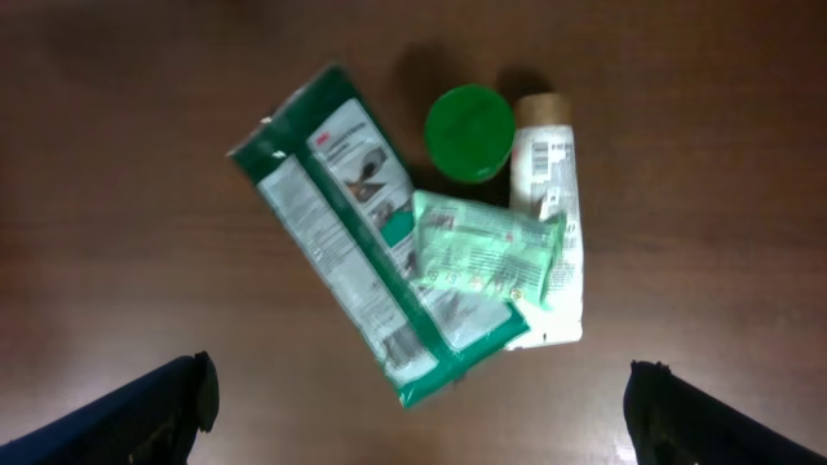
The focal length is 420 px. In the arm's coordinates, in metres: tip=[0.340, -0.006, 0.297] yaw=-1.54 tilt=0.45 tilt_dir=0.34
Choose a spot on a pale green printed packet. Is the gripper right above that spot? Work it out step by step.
Pale green printed packet: pixel (486, 249)
Spot straight below the gripper: (455, 273)
Offset right in the image ≈ 0.024 m
Offset up in the image ≈ 0.020 m
Image right, in the arm's axes = (cos(yaw), sin(yaw)) = (cos(-1.54), sin(-1.54)) = (0.031, -1.000)
Image up, in the arm's axes = (-sin(yaw), cos(yaw)) = (1.000, 0.031)
Move = offset right * image right + offset up * image up = 0.024 * (0.031, -1.000) + 0.020 * (1.000, 0.031) = (0.021, -0.023) m
Target = tip + move = (0.340, -0.006) + (0.021, -0.023) = (0.361, -0.029) m
Length of the move = sqrt(0.021^2 + (-0.023)^2) = 0.031 m
Lined up (within 0.02 m)? 0.031 >= 0.02, so no
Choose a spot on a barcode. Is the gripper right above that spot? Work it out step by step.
Barcode: pixel (403, 348)
Spot straight below the gripper: (455, 273)
Offset right in the image ≈ -0.049 m
Offset up in the image ≈ -0.075 m
Image right, in the arm's axes = (cos(yaw), sin(yaw)) = (cos(-1.54), sin(-1.54)) = (0.031, -1.000)
Image up, in the arm's axes = (-sin(yaw), cos(yaw)) = (1.000, 0.031)
Move = offset right * image right + offset up * image up = -0.049 * (0.031, -1.000) + (-0.075) * (1.000, 0.031) = (-0.077, 0.047) m
Target = tip + move = (0.340, -0.006) + (-0.077, 0.047) = (0.263, 0.041) m
Length of the move = sqrt((-0.077)^2 + 0.047^2) = 0.090 m
Lined up (within 0.02 m)? 0.090 >= 0.02, so no
